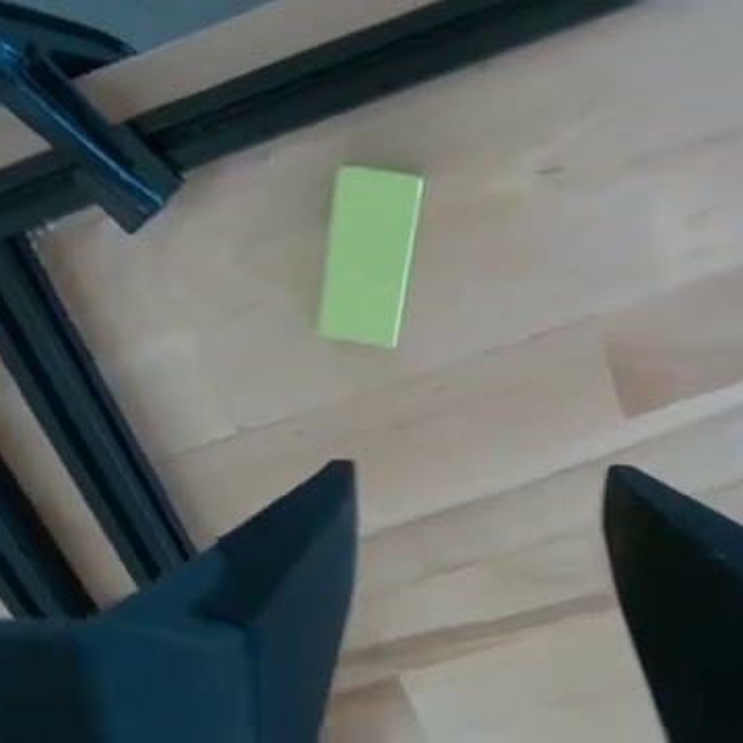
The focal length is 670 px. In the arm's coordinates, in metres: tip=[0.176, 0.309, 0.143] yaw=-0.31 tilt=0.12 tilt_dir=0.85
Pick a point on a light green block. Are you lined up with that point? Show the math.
Light green block: pixel (370, 254)
Going straight down, the gripper lands at: (431, 335)
Gap right in the picture ≈ -0.023 m
Gap up in the picture ≈ 0.032 m
Picture right, in the arm's axes = (cos(yaw), sin(yaw)) = (cos(-0.31), sin(-0.31)) = (0.952, -0.305)
Picture up, in the arm's axes = (-sin(yaw), cos(yaw)) = (0.305, 0.952)
Move = gap right · picture right + gap up · picture up = -0.023 · (0.952, -0.305) + 0.032 · (0.305, 0.952) = (-0.012, 0.037) m
Goal = tip + move = (0.176, 0.309) + (-0.012, 0.037) = (0.164, 0.346) m
Length of the move = √((-0.012)² + 0.037²) = 0.039 m
Lined up (within 0.02 m)? 0.039 ≥ 0.02, so no
